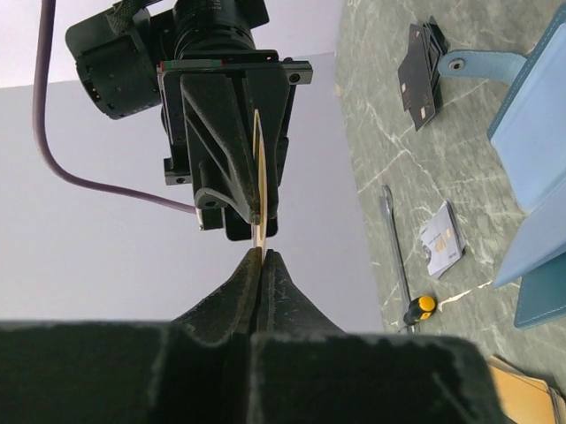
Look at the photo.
Input: Looking from the camera, how much further away is the spot at pixel (337, 36) than the spot at pixel (485, 264) (millimeters)?
Output: Looks like 561 mm.
Input: I need to know: is the spot at pixel (359, 145) nearer the camera than the spot at pixel (435, 243) is? (Y/N)
Output: N
Input: Tell me the distance from the viewpoint to the spot at pixel (546, 253). Measure in millimeters.
Output: Close to 180 mm.
